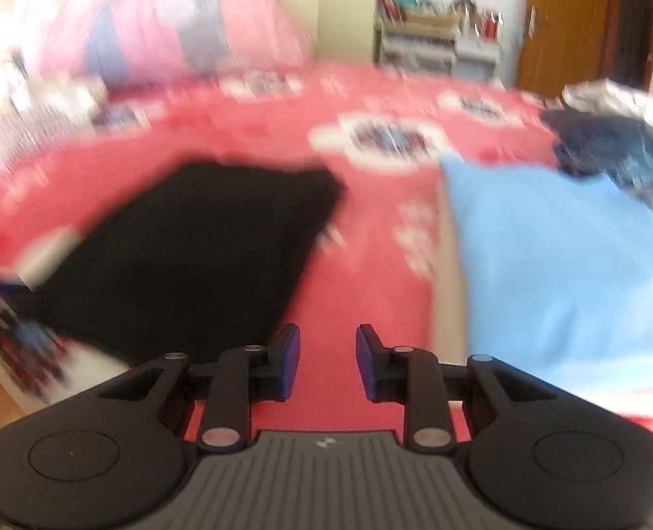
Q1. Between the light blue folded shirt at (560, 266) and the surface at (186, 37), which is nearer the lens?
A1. the light blue folded shirt at (560, 266)

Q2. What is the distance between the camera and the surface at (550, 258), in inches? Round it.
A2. approx. 7 in

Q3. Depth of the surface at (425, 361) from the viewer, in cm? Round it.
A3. approx. 9 cm

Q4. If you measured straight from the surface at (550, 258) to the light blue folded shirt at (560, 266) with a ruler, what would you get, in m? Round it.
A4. approx. 0.01 m

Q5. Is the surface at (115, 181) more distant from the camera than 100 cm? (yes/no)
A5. no

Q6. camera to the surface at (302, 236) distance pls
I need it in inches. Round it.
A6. approx. 11 in

